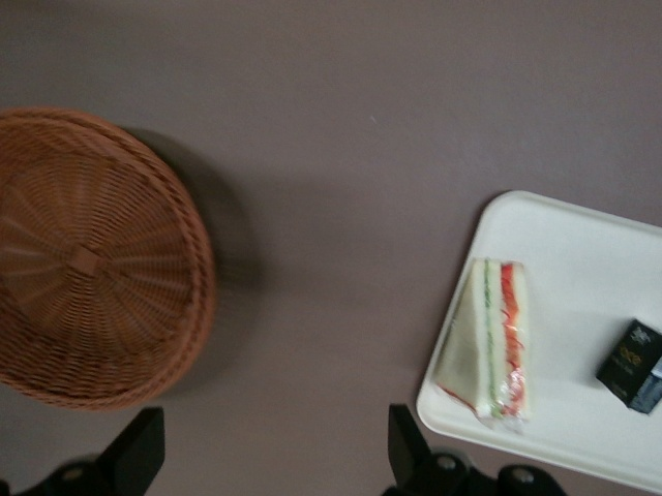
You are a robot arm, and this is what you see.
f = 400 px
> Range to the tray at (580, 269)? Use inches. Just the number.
15.3
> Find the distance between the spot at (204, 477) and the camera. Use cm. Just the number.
47.6
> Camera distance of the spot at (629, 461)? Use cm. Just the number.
42.7
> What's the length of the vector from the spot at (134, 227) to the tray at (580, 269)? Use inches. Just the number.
17.5
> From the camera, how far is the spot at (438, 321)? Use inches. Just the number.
16.3
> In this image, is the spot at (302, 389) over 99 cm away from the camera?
Nope
